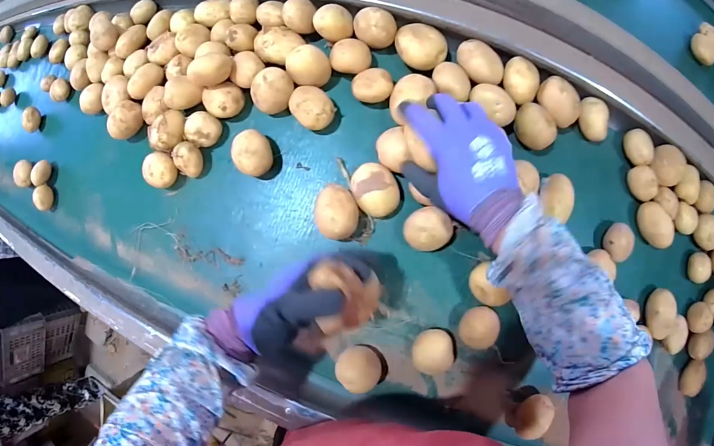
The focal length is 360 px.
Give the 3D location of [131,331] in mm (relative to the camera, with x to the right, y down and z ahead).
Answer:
(-323, 151, 418)

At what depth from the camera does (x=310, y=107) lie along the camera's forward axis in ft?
1.344

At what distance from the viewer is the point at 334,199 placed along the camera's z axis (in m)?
0.400

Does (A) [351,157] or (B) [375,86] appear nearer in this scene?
(B) [375,86]

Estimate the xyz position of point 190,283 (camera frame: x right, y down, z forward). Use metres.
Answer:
(-0.237, 0.084, 0.462)

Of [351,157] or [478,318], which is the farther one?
[351,157]

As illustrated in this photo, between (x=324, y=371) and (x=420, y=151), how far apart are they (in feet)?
0.968

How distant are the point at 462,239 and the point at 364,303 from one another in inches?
6.68

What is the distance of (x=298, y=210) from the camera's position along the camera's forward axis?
1.486ft

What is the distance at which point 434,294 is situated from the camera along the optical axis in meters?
0.425

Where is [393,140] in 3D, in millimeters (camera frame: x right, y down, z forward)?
(42, -94, 396)

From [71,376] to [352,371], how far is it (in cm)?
193.9

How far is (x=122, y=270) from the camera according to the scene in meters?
0.474

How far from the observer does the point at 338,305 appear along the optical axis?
0.955 feet

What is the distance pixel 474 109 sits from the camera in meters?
0.329

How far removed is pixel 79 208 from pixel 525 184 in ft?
2.308

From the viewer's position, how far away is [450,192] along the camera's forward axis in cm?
32.5

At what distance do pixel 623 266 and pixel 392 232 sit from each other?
31.8cm

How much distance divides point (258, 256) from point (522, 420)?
41.1 centimetres

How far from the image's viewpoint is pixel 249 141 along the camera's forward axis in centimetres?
41.8
